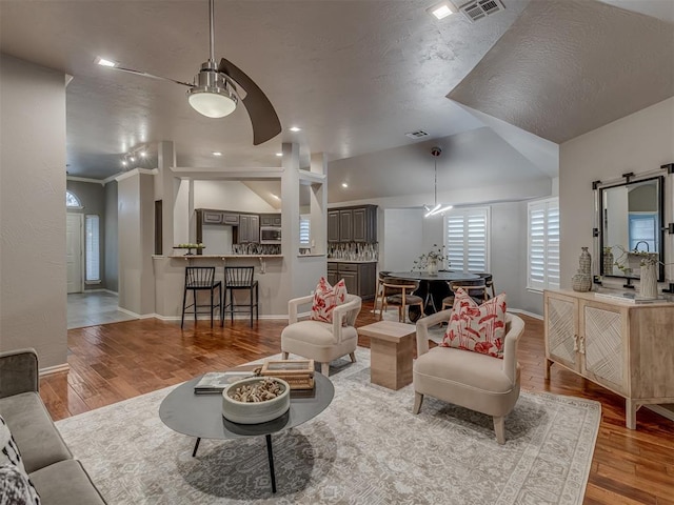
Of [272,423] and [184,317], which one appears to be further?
[184,317]

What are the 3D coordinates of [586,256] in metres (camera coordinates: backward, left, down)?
(-3.37, -2.40, 0.04)

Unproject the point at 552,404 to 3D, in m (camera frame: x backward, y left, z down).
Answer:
(-2.79, -1.72, 1.22)

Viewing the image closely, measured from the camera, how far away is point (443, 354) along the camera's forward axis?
2602mm

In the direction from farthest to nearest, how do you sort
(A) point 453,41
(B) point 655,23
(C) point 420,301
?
(C) point 420,301 > (A) point 453,41 > (B) point 655,23

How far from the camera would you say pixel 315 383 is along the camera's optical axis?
2.16 m

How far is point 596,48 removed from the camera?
8.16 feet

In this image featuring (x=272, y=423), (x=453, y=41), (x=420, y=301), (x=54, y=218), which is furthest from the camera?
(x=420, y=301)

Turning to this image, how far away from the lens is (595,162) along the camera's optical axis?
3443 millimetres

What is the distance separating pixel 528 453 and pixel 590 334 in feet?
4.28

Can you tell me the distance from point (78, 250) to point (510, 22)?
33.9ft

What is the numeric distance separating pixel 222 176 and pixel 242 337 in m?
2.82

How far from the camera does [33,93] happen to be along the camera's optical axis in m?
3.23

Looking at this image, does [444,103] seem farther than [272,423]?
Yes

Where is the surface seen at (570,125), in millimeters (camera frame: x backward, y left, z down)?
(-3516, -2347, -1277)

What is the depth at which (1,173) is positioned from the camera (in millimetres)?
3080

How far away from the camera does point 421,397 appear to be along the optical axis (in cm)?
263

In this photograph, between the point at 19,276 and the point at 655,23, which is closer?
the point at 655,23

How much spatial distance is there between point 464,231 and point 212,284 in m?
5.05

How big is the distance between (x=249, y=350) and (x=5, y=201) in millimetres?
2718

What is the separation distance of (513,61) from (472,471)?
3.11 m

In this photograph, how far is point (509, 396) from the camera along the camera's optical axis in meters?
2.25

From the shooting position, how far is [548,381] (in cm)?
330
